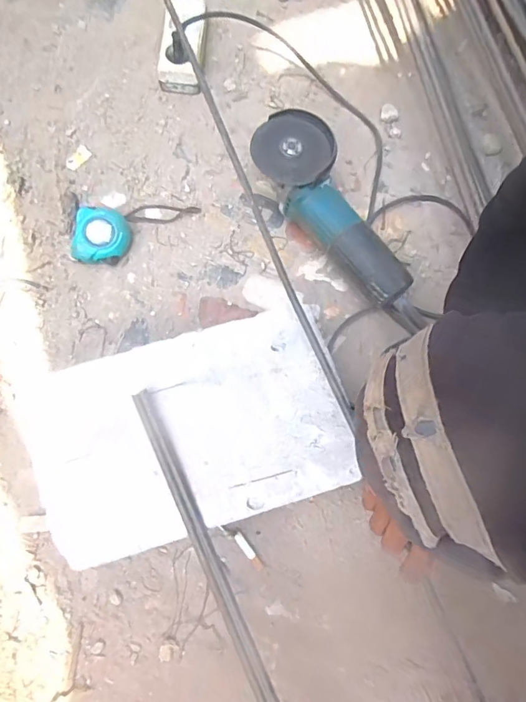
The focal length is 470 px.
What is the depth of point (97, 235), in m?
0.602
